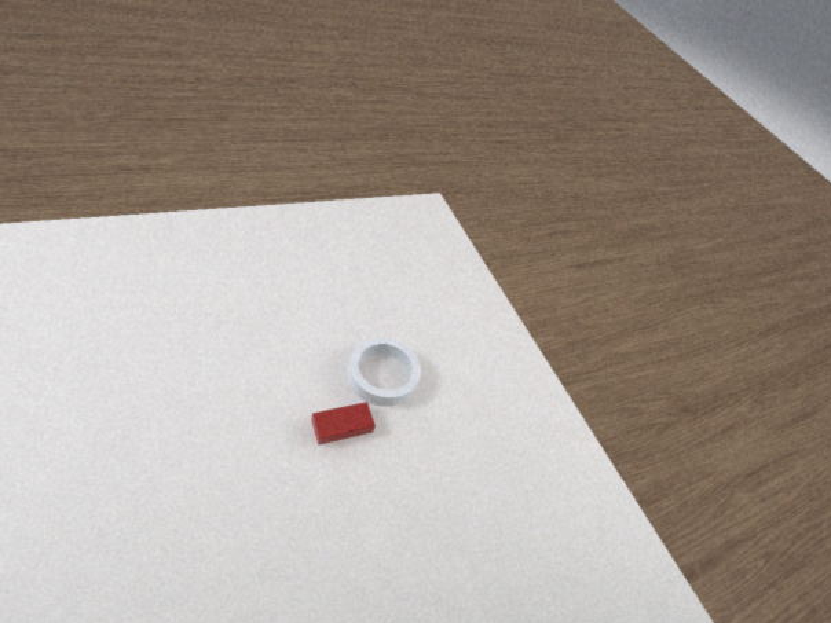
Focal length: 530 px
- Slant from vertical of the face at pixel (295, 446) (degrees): 90
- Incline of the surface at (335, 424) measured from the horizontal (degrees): 0
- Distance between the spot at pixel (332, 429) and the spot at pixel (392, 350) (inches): 6
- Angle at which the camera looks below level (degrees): 48
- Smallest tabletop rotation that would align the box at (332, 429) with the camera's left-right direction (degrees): 21
